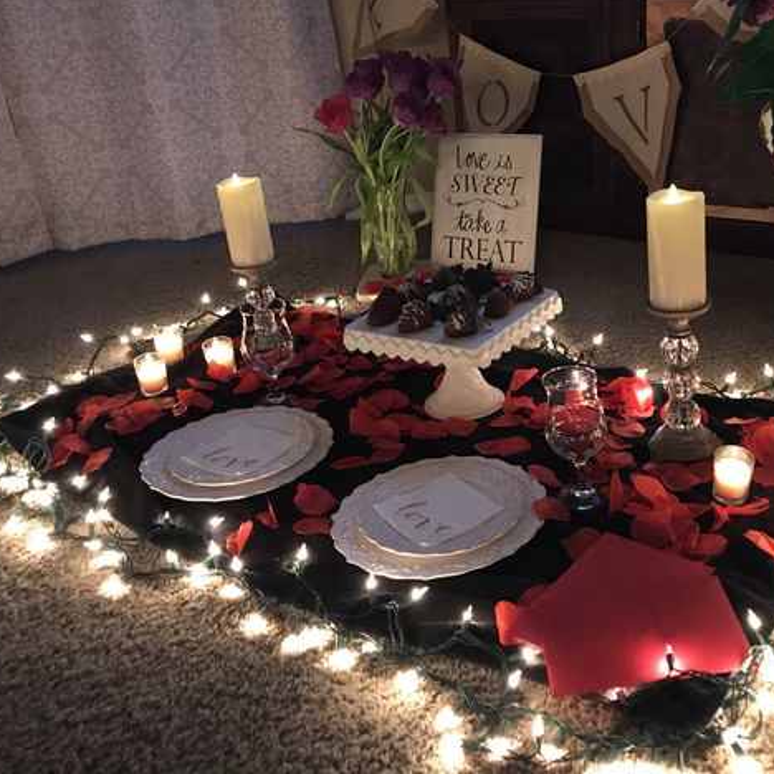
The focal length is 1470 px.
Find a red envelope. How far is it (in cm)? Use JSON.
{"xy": [630, 621], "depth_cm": 163.0}
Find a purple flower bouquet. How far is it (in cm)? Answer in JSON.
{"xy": [387, 144], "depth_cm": 258.6}
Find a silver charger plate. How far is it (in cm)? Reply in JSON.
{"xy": [440, 559], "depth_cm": 174.3}
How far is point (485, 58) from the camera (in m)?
2.852
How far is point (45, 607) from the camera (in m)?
1.791
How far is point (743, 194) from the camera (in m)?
2.678
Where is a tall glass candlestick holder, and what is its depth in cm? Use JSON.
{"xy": [682, 392], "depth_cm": 192.3}
